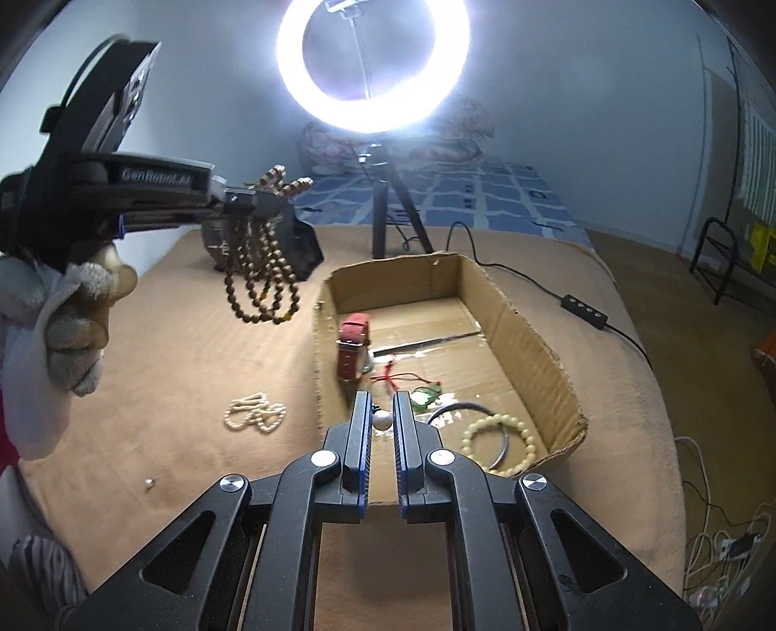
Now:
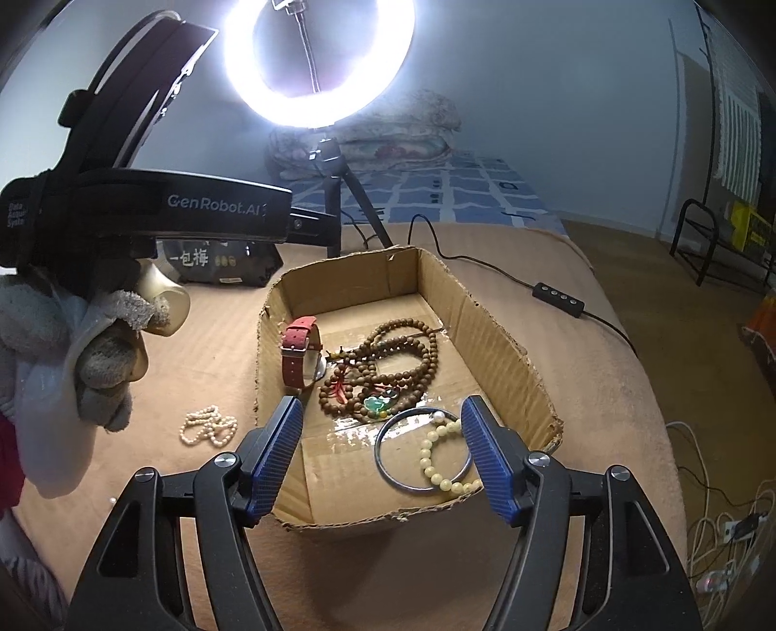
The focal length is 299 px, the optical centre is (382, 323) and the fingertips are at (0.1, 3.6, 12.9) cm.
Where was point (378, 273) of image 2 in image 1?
[422, 276]
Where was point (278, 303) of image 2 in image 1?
[327, 298]
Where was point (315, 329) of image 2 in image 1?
[367, 326]
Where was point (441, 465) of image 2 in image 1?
[480, 454]
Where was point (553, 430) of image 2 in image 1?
[579, 427]
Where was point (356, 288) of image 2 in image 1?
[401, 288]
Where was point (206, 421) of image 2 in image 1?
[253, 407]
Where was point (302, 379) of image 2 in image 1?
[355, 371]
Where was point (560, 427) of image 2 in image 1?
[586, 424]
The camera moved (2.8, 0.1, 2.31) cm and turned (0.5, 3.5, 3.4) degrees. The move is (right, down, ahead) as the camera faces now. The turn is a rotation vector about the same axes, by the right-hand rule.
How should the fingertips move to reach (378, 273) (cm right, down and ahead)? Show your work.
In image 1: (422, 276)
Lens distortion: small
Corrected for the turn = (422, 276) rotated by (-0.5, -3.5, -3.4) degrees = (401, 277)
Shift in x = 401 - 378 = 23 px
Pixels from centre = 401 - 382 = 19 px
Depth = (focal length × move right - pixels from centre × move ahead) / shift = (299 × 2.8 - 19 × 2.31) / 23 = (837.2 - 43.89) / 23 = 793.31 / 23 = 34.5 cm
Right of the camera = (x - centre x) × depth / focal length = (378 - 382) × 34.5 / 299 = -0.5 cm
Down from the camera = (y - centre y) × depth / focal length = (273 - 323) × 34.5 / 299 = -5.8 cm
Offset = (right, down, depth) - fingertips = (-0.5, -5.8, 34.5) - (0.1, 3.6, 12.9) = (-0.6, -9.4, 21.6) cm
Between the fingers? no
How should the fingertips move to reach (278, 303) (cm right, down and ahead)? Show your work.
In image 1: (327, 298)
Lens distortion: too large to triangulate
Depth by eye ≈ 29.5 cm
Right of the camera ≈ -10.7 cm
Down from the camera ≈ -2.0 cm
Offset = (right, down, depth) - fingertips = (-10.7, -2.0, 29.5) - (0.1, 3.6, 12.9) = (-10.8, -5.6, 16.6) cm
Between the fingers? no
